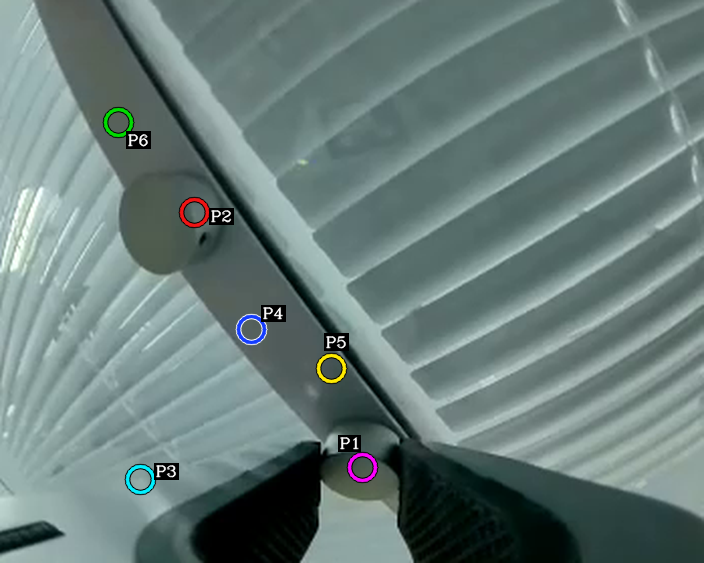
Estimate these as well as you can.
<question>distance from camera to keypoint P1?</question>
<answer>97 mm</answer>
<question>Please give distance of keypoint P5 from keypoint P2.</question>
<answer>65 mm</answer>
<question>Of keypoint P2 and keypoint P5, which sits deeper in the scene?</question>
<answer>keypoint P5</answer>
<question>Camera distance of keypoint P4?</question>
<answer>102 mm</answer>
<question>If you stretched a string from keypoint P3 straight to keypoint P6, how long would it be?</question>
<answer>281 mm</answer>
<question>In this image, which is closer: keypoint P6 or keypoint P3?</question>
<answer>keypoint P6</answer>
